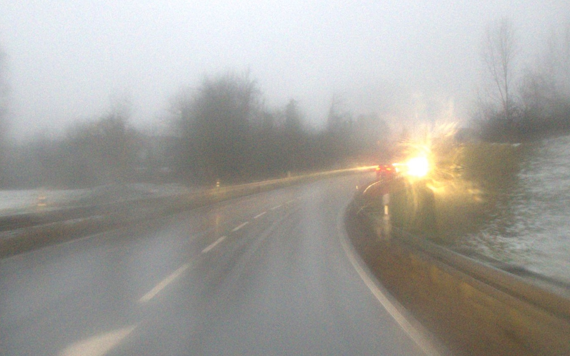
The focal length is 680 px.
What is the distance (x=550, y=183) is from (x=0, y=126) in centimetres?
1933

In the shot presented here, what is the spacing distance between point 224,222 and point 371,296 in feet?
102

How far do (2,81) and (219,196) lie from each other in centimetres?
1992

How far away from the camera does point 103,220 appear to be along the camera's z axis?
73.9 ft

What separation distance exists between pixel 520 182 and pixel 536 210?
5.33 ft

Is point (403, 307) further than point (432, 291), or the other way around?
point (432, 291)

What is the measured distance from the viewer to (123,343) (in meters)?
6.64

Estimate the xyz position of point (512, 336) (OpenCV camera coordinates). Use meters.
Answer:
(2.49, 1.65, 7.43)

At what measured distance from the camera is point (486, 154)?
113 feet

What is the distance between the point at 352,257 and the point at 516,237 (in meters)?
11.1

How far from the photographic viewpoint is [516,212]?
79.0 feet

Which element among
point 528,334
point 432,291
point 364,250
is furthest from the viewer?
point 364,250

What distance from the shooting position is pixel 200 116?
1992 inches

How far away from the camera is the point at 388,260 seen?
14532 mm

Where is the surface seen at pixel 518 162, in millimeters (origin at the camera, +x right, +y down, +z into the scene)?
(9580, -600, 28067)

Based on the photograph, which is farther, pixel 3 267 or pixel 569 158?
pixel 569 158

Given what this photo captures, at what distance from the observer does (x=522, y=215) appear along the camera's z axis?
23783 mm

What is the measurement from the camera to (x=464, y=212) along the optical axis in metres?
27.5

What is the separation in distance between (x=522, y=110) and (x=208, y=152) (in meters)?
23.2

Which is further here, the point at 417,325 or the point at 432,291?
the point at 432,291

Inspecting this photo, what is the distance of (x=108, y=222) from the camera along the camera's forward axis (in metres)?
22.4

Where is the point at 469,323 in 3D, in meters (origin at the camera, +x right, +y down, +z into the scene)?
(2.20, 1.65, 8.12)

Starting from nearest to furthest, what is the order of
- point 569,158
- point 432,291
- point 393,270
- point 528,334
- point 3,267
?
point 528,334 → point 432,291 → point 3,267 → point 393,270 → point 569,158
